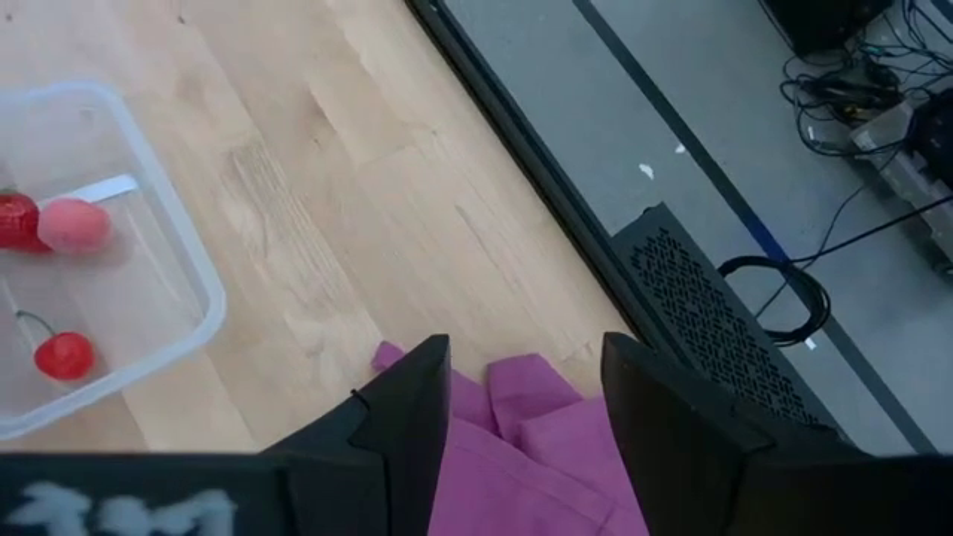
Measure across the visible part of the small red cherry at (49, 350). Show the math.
Real span ≈ 2.0 cm
Edges: (42, 370), (57, 333)
Apparent span = sqrt((57 - 42)^2 + (370 - 333)^2) = 40 px
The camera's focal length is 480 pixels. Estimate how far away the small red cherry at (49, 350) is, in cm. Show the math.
Distance from the camera = focal length * real span / apparent span = 480 * 2.0 / 40 = 24.0 cm
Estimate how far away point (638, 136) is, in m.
1.542
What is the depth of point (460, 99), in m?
0.387
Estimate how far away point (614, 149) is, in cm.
149.9
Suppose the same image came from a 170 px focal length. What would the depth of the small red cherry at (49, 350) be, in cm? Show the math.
Distance from the camera = focal length * real span / apparent span = 170 * 2.0 / 40 = 8.5 cm
